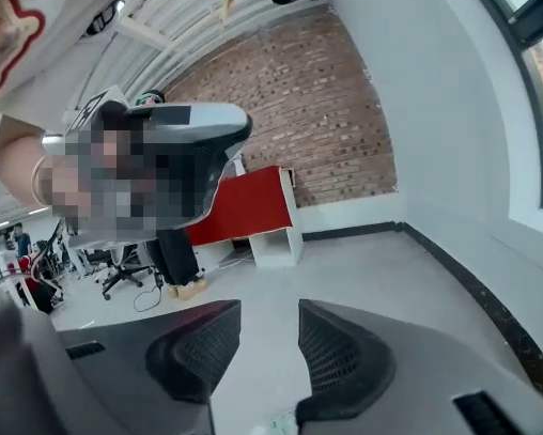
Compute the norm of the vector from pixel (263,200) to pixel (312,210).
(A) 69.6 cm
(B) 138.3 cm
(A) 69.6 cm
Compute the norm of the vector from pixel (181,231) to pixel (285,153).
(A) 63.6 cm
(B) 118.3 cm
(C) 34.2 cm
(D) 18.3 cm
(B) 118.3 cm
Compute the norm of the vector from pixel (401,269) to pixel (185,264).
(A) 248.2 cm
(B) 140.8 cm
(B) 140.8 cm
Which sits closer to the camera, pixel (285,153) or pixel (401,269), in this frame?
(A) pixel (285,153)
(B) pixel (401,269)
(B) pixel (401,269)
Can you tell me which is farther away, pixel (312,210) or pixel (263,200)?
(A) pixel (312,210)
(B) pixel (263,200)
(A) pixel (312,210)
